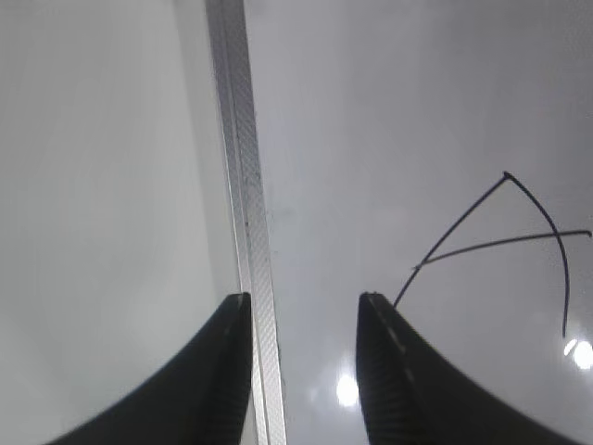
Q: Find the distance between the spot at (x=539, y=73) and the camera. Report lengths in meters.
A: 0.232 m.
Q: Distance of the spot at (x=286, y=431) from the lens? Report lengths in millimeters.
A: 275 mm.
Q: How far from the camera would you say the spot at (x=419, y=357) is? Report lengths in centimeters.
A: 8.6 cm.
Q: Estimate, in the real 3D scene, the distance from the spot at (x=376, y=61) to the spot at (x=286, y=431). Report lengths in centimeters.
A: 21.6 cm.
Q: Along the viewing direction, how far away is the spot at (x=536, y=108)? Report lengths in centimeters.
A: 23.7 cm.
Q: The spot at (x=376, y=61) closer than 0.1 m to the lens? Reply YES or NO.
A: NO.
